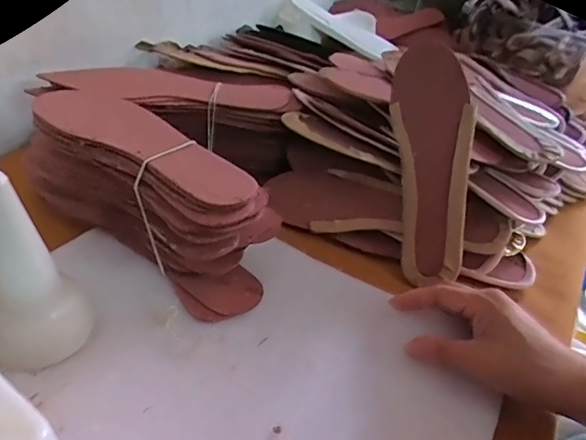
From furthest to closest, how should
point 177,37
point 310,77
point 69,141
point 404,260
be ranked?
point 177,37 > point 310,77 > point 404,260 > point 69,141

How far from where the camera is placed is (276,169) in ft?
1.79

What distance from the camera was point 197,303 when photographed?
382 mm

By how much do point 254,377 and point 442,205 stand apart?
0.717 feet

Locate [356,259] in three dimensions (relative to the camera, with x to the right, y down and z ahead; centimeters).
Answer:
(6.1, 3.9, 45.6)

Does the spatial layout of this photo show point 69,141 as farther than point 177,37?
No

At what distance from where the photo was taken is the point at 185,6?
0.66 meters

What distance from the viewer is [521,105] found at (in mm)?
501

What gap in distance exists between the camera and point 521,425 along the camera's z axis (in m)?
0.32

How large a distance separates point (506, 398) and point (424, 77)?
0.918 feet

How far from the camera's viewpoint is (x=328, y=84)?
48.6 cm

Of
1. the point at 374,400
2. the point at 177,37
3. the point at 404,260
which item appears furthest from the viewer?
the point at 177,37

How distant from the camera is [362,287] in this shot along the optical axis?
1.367ft

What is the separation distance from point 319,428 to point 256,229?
0.510ft

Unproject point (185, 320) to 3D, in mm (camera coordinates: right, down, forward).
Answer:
(-84, 79, 367)

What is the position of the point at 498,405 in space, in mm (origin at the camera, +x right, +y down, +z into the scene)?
(142, 128, 322)

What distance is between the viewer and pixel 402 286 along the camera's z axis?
17.18 inches

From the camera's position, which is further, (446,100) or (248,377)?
(446,100)

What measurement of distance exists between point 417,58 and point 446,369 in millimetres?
277

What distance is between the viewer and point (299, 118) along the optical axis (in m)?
0.48

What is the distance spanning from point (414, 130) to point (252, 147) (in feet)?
0.61
